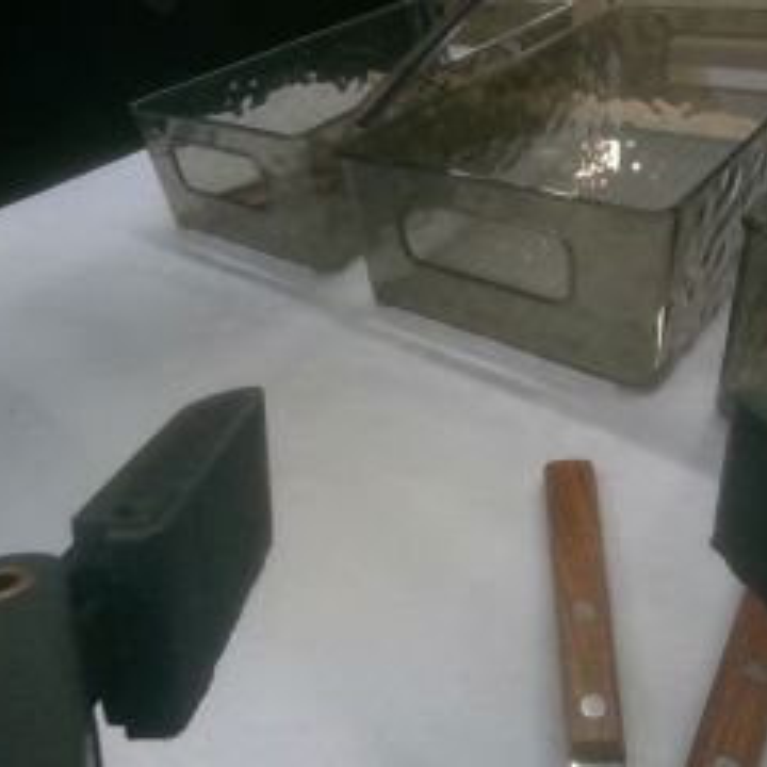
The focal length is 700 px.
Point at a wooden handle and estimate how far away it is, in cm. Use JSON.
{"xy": [570, 477], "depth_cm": 22.8}
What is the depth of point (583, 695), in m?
0.169
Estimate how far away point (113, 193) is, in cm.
51.0
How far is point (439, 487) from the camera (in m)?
0.246
